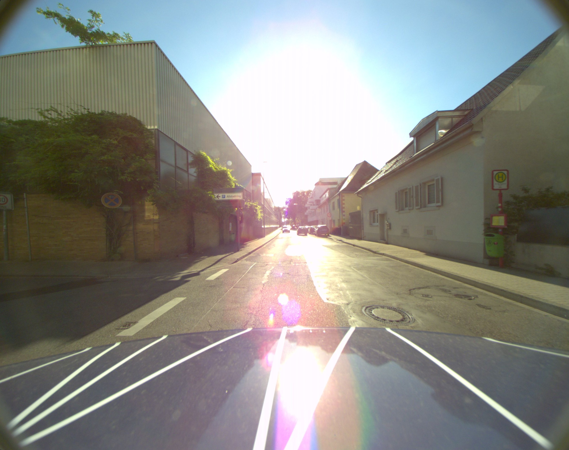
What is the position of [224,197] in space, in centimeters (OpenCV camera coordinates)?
(-356, -176, 1173)

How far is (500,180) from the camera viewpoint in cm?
613

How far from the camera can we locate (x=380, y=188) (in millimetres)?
14923

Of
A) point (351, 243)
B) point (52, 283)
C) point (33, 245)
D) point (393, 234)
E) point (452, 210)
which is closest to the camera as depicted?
point (52, 283)

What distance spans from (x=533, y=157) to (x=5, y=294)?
53.2ft

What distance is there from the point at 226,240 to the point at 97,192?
328 inches

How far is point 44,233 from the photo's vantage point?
332 inches

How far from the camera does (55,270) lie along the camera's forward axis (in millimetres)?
7369

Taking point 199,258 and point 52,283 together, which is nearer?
point 52,283

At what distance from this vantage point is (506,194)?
6.73 metres

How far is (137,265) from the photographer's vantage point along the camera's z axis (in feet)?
26.2

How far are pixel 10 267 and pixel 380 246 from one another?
58.5 ft

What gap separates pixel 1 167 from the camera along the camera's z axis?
8227mm

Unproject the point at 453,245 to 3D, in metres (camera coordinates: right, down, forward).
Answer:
(6.76, 0.75, 8.04)

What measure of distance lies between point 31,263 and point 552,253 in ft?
58.4

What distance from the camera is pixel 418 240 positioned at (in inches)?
406

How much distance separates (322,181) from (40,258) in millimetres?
60507

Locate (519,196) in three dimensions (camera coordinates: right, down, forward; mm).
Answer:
(7952, -1032, 6783)

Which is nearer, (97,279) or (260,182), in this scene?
(97,279)

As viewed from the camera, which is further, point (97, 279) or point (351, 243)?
point (351, 243)

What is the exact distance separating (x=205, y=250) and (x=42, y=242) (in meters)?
6.62

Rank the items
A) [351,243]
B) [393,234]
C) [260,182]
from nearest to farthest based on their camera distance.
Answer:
1. [393,234]
2. [351,243]
3. [260,182]

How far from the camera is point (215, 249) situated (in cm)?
1310
